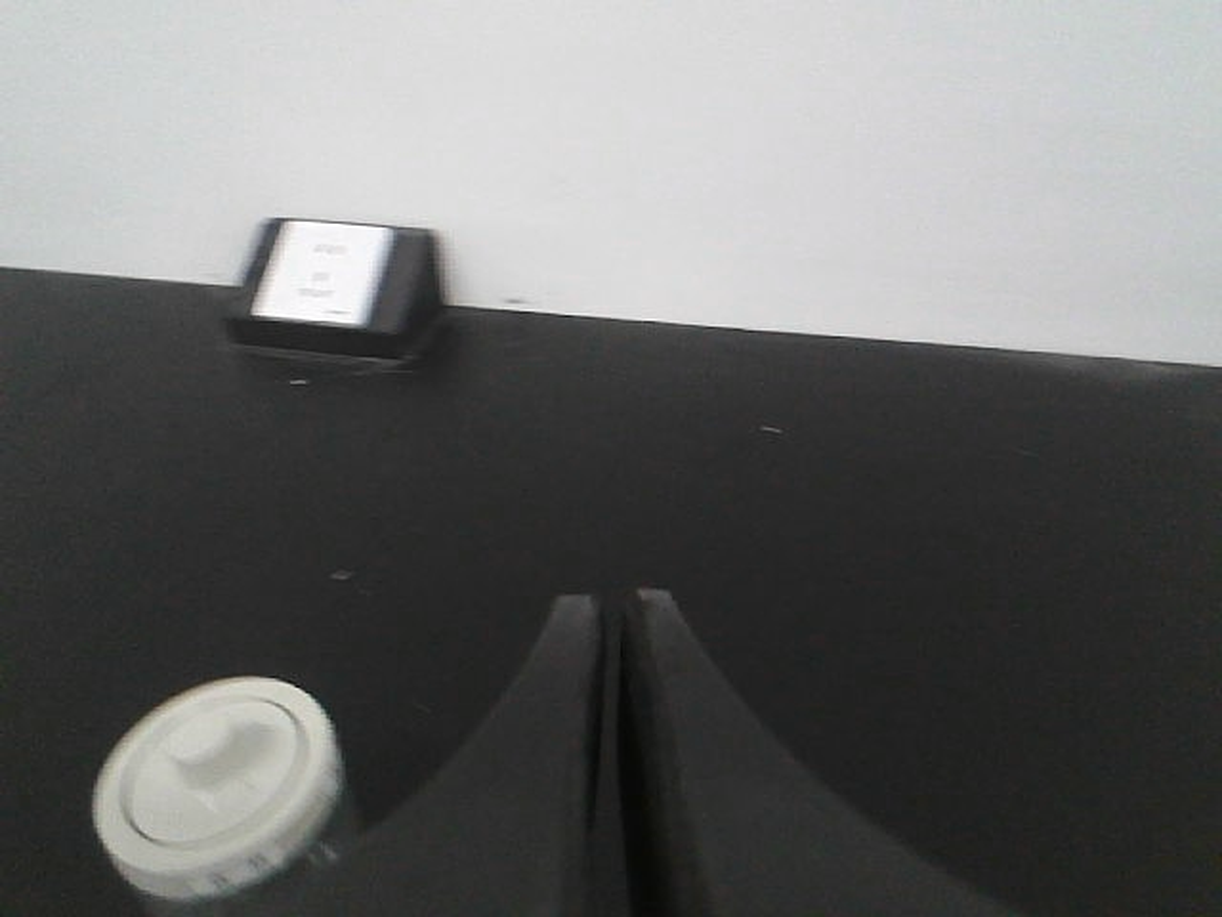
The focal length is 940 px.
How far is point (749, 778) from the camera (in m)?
0.077
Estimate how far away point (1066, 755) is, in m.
0.428
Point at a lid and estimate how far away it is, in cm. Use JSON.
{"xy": [218, 788], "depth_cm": 32.7}
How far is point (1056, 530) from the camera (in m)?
0.549
